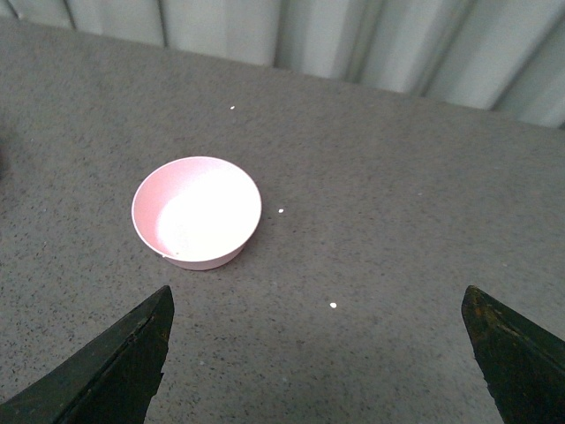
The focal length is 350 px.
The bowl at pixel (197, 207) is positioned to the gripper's left.
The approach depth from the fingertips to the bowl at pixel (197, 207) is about 0.262 meters.
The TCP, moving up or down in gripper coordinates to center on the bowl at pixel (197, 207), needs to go 0.114 meters down.
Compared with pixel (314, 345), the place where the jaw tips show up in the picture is higher.
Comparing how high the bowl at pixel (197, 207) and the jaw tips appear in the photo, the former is higher.
